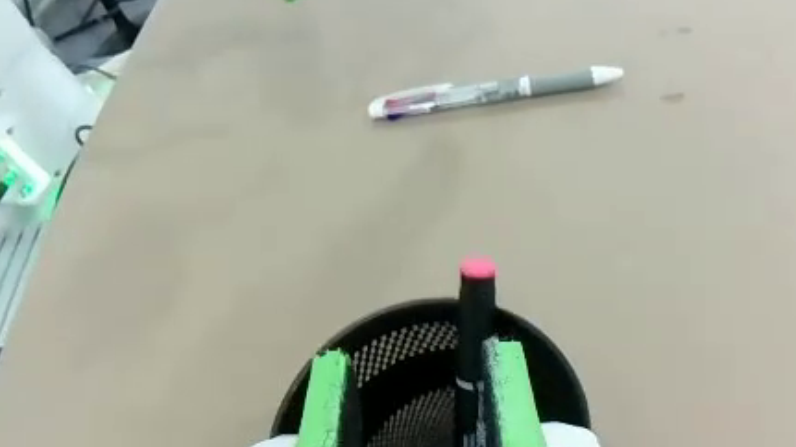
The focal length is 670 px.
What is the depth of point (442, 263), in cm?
30.6
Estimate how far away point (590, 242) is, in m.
0.29
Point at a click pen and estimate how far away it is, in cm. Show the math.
Location: (492, 93)
Endpoints: (367, 109), (623, 70)
Span in pixels = √((623 − 367)² + (109 − 70)²) = 259 px
Physical span ≈ 14.2 cm
Depth = focal length × physical span ÷ span in pixels = 670 × 14.2 ÷ 259 = 36.7 cm
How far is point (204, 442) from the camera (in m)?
0.29
